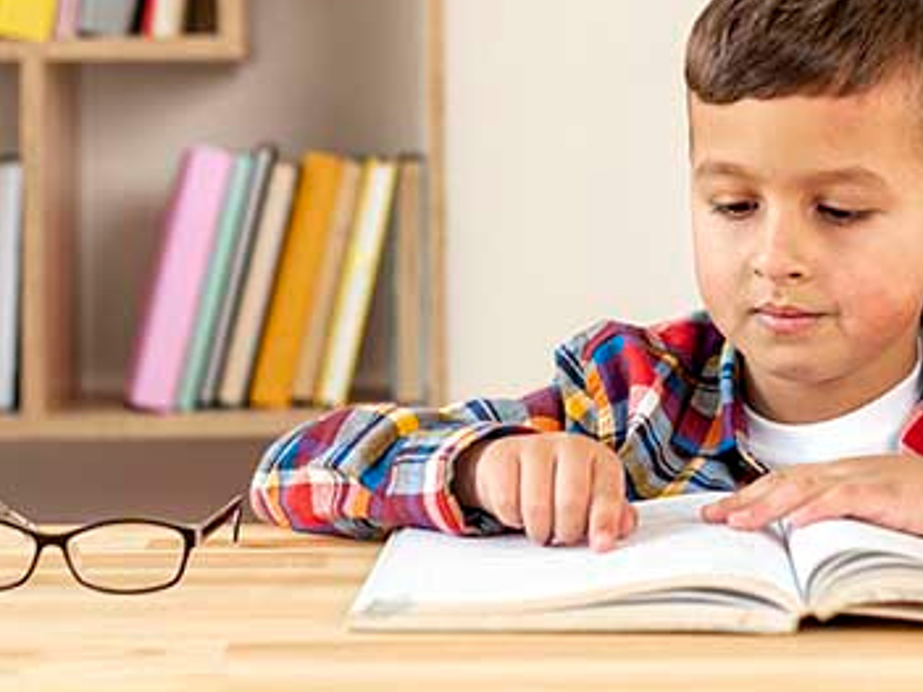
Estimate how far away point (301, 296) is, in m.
2.574
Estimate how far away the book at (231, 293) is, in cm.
257.6
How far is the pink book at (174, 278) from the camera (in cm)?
257.8
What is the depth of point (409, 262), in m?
2.533
